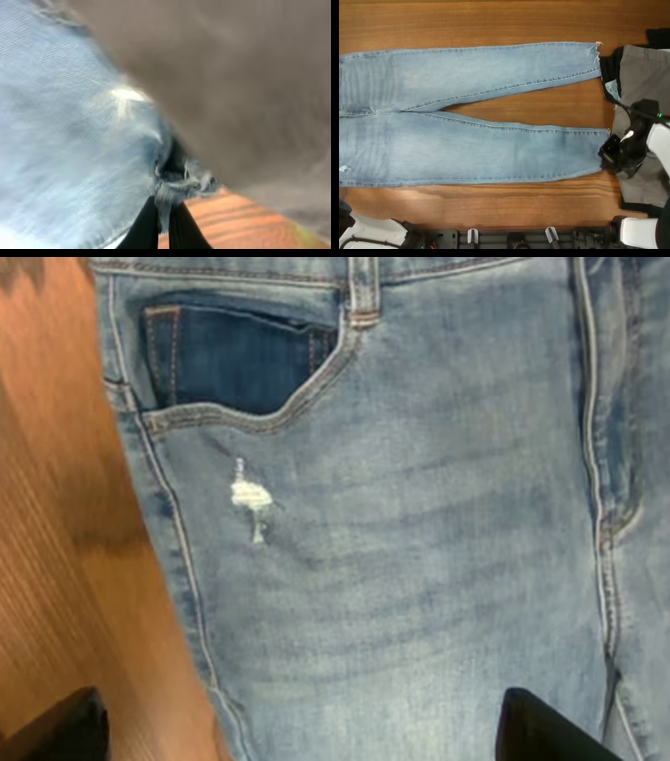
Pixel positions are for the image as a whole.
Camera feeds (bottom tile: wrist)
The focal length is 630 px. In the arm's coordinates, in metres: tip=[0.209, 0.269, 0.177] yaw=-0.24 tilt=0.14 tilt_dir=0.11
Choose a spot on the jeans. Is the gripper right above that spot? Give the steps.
Jeans: pixel (463, 536)
Going straight down, the gripper lands at: (250, 402)
Gap right in the image ≈ 0.105 m
Gap up in the image ≈ -0.071 m
Image right, in the arm's axes = (cos(yaw), sin(yaw)) = (cos(-0.24), sin(-0.24)) = (0.971, -0.238)
Image up, in the arm's axes = (-sin(yaw), cos(yaw)) = (0.238, 0.971)
Move = gap right × image right + gap up × image up = 0.105 × (0.971, -0.238) + (-0.071) × (0.238, 0.971) = (0.085, -0.094) m
Goal = tip + move = (0.209, 0.269) + (0.085, -0.094) = (0.294, 0.175) m
Distance to move = √(0.085² + (-0.094)²) = 0.127 m
Lined up (within 0.02 m)? 0.127 ≥ 0.02, so no
